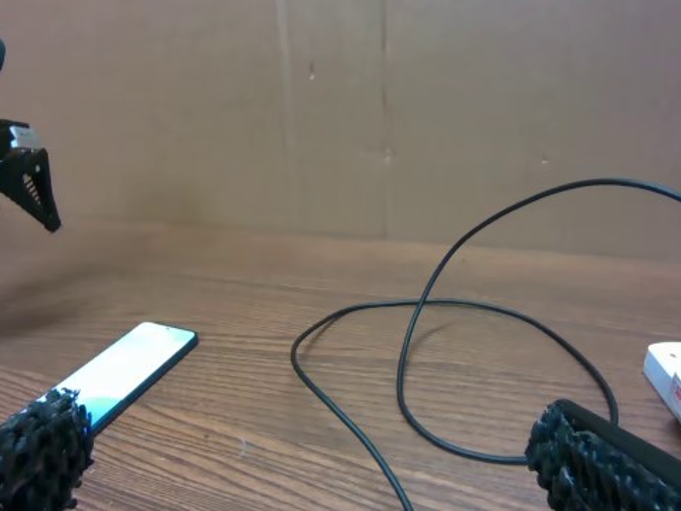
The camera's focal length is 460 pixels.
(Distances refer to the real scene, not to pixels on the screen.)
A straight line from the spot at pixel [420, 243] to the spot at pixel [375, 358] would be 26.4 centimeters long.
Comparing how far the spot at pixel [243, 234] and the spot at pixel [375, 358] are from the camera, the nearer is the spot at pixel [375, 358].
Between the spot at pixel [44, 190] and the spot at pixel [263, 315], the distance is 25.4 centimeters.
Comparing the spot at pixel [420, 243] with the spot at pixel [263, 315], the object at greater depth is the spot at pixel [420, 243].
The distance from the camera to the spot at pixel [44, 190] comes out to 44.8 centimeters.
In the real scene, the spot at pixel [44, 57] and the spot at pixel [243, 234] are separated by 45.9 centimeters, point to point.
Measured from the camera, the spot at pixel [44, 57] is 74.5 centimeters away.
The image puts the spot at pixel [220, 446] at a depth of 33.1 centimeters.
